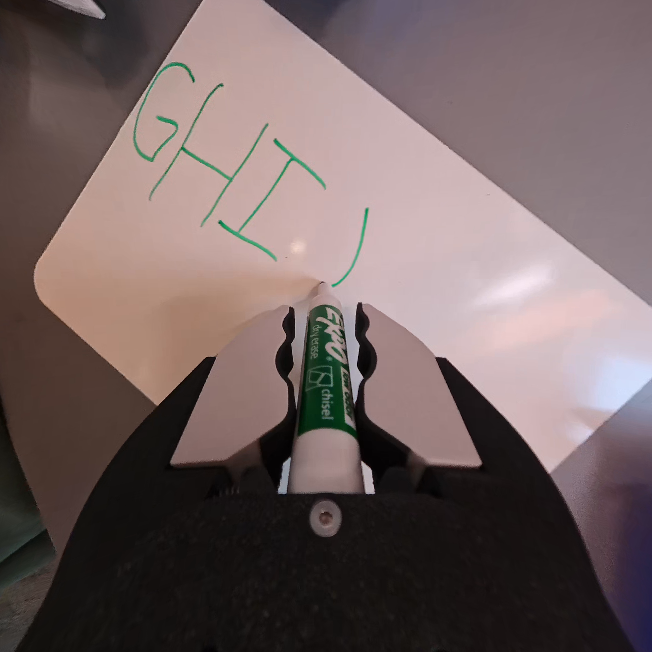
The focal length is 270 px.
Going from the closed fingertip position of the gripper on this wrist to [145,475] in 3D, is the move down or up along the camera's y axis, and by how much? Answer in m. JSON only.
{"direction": "down", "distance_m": 0.041}

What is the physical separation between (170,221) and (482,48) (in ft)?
0.654

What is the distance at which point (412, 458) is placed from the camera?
0.064 m

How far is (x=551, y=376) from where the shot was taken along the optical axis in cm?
15.0

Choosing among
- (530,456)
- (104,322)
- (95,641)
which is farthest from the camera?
(104,322)

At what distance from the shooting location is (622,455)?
14.8cm

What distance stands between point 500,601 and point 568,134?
200 millimetres

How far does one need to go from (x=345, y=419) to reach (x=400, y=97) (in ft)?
0.569

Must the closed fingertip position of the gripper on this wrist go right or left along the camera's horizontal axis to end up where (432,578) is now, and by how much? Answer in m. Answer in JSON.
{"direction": "right", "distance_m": 0.017}

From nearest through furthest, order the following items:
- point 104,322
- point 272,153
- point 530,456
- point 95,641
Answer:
1. point 95,641
2. point 530,456
3. point 272,153
4. point 104,322

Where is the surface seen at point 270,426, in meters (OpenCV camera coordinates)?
(-0.014, 0.026, 0.070)

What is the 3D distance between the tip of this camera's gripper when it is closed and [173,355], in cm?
10.7

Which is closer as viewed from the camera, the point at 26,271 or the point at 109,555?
the point at 109,555

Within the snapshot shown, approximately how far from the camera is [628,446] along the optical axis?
0.148 m

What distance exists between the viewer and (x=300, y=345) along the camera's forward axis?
6.54 inches

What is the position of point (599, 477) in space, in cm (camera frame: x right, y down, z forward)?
(15.0, 8.4, 15.0)

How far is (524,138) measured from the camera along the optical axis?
5.70 inches

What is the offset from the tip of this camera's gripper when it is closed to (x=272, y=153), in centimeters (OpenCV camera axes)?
(-3.1, -9.3, 1.7)

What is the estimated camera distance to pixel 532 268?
0.486ft

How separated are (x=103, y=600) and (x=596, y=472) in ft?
0.710

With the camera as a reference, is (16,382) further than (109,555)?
Yes

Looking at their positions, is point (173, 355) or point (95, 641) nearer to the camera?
point (95, 641)

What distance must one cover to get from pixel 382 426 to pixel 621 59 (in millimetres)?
218

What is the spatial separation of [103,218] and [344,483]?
215 mm

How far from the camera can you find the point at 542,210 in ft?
0.479

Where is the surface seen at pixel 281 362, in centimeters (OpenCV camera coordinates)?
(-1.6, 1.3, 9.6)

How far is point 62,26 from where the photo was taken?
0.172 meters
